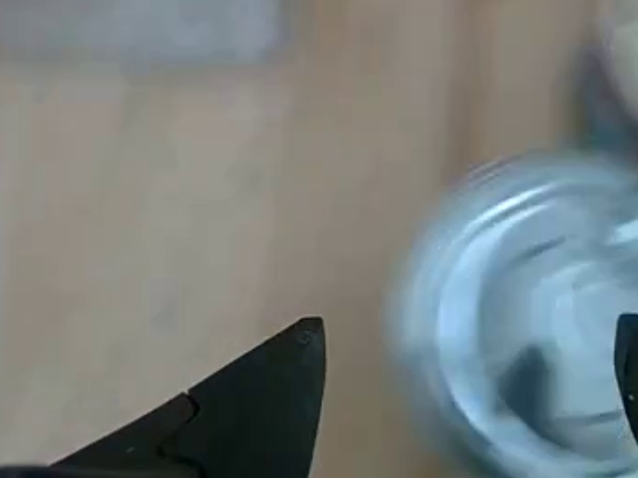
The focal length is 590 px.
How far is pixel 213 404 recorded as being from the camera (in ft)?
0.242

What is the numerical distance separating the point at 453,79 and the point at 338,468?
12.0cm

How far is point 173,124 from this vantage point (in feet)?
0.594

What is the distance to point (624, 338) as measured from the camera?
9.5 cm

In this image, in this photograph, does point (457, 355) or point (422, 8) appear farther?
point (422, 8)

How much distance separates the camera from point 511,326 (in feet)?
0.429

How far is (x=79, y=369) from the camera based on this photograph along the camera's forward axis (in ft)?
0.530

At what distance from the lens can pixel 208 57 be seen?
187 millimetres

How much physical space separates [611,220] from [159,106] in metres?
0.132

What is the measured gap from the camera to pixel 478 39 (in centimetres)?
18.8

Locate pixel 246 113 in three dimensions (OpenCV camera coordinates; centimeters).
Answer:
(-2.1, -3.8, 18.2)

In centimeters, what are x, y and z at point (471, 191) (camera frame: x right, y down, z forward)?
(3.8, -1.2, 14.3)

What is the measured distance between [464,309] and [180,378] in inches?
3.01

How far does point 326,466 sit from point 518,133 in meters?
0.113

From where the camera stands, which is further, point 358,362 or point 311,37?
point 311,37

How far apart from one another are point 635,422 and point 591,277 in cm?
5.0

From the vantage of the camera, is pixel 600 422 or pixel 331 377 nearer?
pixel 600 422

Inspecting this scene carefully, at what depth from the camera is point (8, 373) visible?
162 millimetres

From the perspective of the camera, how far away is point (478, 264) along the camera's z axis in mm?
135

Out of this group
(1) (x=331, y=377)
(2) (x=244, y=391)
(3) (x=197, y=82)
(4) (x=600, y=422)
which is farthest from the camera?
(3) (x=197, y=82)

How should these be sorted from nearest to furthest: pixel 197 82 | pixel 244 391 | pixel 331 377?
pixel 244 391, pixel 331 377, pixel 197 82

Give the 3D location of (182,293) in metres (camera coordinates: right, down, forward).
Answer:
(-0.036, 0.015, 0.167)

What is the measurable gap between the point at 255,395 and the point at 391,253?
98 mm
